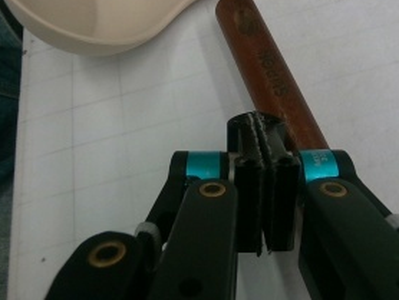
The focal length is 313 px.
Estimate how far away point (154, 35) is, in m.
0.139
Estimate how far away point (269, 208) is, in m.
0.080
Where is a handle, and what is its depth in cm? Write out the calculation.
Position in the image: (269, 63)
Edge pixels: (246, 87), (287, 66)
Apparent size = √((287 − 246)² + (87 − 66)²) = 46 px
True size ≈ 1.8 cm
Distance from the camera = focal length × true size ÷ apparent size = 313 × 1.8 ÷ 46 = 12.2 cm
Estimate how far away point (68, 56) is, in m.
0.156
